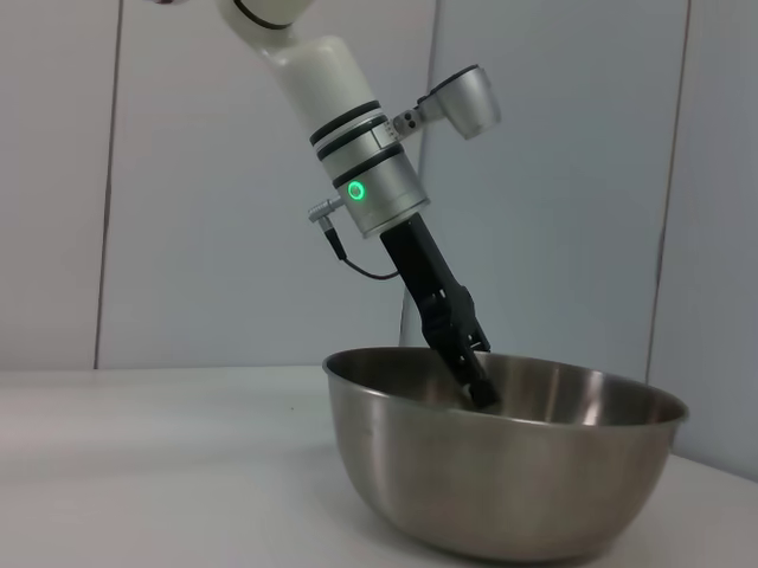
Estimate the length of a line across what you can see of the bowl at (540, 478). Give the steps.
Real size ≈ 17.8 cm
Opposite edges: (336, 438), (658, 477)
Apparent size = √((658 - 336)² + (477 - 438)²) = 324 px
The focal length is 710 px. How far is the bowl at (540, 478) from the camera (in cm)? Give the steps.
Depth = focal length × real size / apparent size = 710 × 17.8 / 324 = 39.0 cm
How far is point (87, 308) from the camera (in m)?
0.805
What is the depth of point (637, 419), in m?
0.461
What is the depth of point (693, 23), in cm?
68.3
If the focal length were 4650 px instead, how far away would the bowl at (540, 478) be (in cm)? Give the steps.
Depth = focal length × real size / apparent size = 4650 × 17.8 / 324 = 255.5 cm
